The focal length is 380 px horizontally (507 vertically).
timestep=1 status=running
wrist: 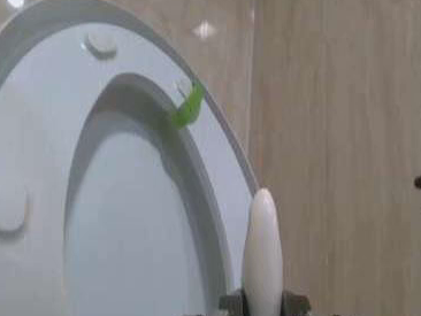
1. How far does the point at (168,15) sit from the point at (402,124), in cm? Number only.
57.8
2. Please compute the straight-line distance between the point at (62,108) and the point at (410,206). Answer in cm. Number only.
63.3
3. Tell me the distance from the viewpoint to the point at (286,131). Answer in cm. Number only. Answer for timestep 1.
100.8
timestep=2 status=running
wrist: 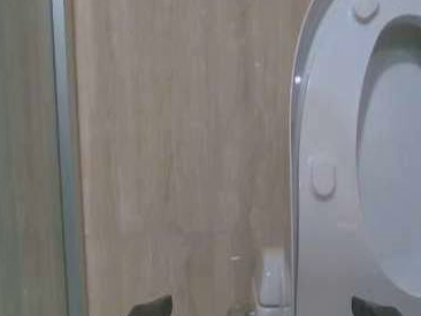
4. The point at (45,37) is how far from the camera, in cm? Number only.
79.9
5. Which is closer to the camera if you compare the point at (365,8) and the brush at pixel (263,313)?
point at (365,8)
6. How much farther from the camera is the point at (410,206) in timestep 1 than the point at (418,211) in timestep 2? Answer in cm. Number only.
15.8
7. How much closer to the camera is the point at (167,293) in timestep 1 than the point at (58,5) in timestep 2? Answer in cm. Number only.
32.1
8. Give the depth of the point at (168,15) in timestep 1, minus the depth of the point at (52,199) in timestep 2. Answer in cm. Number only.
13.6
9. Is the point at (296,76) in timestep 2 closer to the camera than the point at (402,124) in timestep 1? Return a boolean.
true
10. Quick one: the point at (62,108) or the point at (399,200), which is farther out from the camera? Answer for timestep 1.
point at (399,200)
